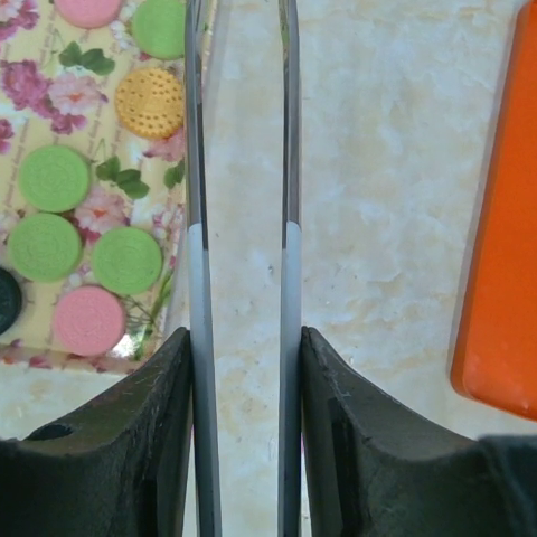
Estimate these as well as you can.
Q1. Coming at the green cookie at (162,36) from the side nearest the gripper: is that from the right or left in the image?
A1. right

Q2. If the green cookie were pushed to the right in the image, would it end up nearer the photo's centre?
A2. yes

